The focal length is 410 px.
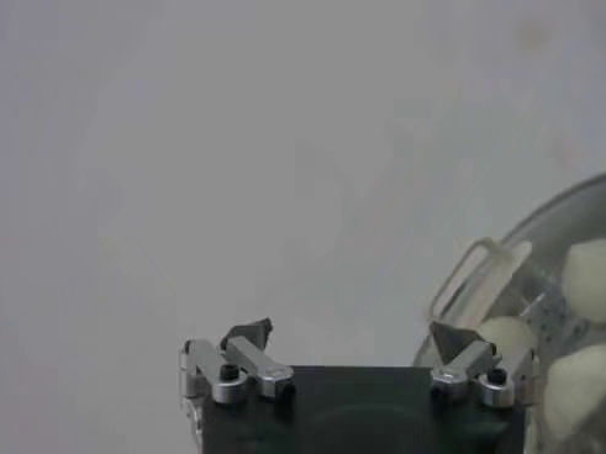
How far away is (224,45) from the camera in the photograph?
702 millimetres

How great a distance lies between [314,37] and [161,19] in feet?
0.869

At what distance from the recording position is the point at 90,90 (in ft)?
2.332

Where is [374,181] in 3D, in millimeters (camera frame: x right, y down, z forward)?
(120, -75, 670)

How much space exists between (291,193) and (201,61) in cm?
27.3

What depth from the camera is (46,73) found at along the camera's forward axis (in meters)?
0.715

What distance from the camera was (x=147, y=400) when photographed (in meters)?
0.658

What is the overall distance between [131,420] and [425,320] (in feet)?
1.613

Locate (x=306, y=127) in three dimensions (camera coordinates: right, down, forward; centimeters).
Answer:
(0.8, -16.7, 68.5)

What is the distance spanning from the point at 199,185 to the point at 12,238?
0.316m

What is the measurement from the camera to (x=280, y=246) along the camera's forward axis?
2.205 feet

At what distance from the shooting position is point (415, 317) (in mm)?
647

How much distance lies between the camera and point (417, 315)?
647mm

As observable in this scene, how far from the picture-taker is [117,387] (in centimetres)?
66.2

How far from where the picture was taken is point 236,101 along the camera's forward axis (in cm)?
69.4

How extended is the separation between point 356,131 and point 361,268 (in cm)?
22.9

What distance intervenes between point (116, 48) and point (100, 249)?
0.341 metres

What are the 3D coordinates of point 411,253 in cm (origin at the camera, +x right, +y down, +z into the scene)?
(18.0, 4.3, 65.6)
